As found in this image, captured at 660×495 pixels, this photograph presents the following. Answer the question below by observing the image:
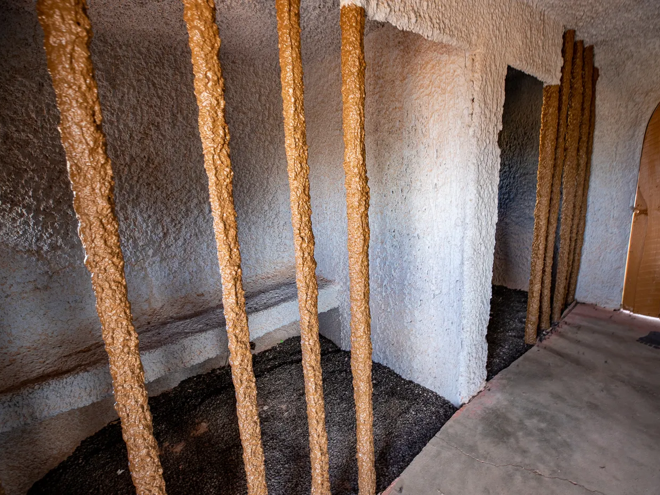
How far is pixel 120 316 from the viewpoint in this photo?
96 centimetres

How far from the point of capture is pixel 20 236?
2.09 metres

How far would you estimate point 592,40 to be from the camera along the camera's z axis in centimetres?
290

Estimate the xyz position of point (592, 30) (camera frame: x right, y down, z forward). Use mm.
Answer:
(2228, -1834, 2654)

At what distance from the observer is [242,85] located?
296 cm

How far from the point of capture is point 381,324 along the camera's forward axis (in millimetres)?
2831

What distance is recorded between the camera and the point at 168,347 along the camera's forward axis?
2.11 m

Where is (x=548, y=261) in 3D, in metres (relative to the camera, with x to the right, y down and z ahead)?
(2.11, 0.13, 3.04)

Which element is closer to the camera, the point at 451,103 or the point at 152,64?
the point at 451,103

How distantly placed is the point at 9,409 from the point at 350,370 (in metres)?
2.19

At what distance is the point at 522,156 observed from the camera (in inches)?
164

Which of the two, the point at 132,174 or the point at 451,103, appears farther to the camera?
the point at 132,174

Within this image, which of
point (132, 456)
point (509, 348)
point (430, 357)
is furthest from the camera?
point (509, 348)

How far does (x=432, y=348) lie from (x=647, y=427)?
1.37 meters

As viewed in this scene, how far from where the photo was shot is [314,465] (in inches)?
57.3

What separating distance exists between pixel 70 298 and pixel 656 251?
5285 millimetres

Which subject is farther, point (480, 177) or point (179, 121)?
point (179, 121)

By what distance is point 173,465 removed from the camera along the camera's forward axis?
6.79ft

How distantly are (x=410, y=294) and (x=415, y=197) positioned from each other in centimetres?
75

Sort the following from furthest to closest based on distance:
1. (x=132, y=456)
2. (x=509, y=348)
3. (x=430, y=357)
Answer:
(x=509, y=348)
(x=430, y=357)
(x=132, y=456)

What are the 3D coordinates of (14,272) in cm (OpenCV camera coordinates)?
(-195, 16, 209)

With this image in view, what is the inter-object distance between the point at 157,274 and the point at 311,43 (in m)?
2.19

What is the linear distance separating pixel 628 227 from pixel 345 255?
3.15 metres
